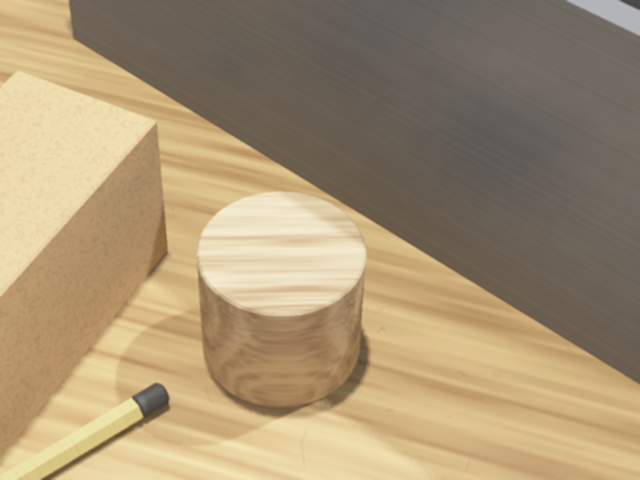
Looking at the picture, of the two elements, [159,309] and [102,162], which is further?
[159,309]

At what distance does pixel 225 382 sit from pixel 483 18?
13.2 centimetres

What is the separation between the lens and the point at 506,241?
41.3 cm

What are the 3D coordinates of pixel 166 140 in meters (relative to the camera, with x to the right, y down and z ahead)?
(-0.055, -0.036, 0.480)

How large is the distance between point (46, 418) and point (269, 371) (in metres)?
0.069

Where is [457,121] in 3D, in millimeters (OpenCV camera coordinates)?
(41, -35, 397)

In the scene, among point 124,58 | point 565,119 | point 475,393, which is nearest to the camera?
point 565,119

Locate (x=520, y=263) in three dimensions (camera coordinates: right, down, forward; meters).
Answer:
(0.062, 0.007, 0.414)

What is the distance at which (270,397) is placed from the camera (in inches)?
15.59

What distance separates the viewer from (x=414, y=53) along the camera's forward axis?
0.393 meters

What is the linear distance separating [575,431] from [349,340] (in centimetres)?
7.3

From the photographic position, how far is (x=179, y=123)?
0.486m

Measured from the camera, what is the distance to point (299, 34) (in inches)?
16.68

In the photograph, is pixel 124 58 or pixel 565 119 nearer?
pixel 565 119

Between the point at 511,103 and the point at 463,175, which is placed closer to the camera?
the point at 511,103

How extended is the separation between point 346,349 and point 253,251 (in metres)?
0.041

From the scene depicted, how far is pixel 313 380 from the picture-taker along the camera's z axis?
15.48 inches

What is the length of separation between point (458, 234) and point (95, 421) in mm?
129

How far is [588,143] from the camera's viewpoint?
0.366 metres

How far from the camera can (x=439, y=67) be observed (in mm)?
389

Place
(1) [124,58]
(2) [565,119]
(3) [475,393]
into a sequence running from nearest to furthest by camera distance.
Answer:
(2) [565,119] < (3) [475,393] < (1) [124,58]

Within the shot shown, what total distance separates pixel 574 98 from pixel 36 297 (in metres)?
0.158

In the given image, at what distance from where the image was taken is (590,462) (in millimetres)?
389
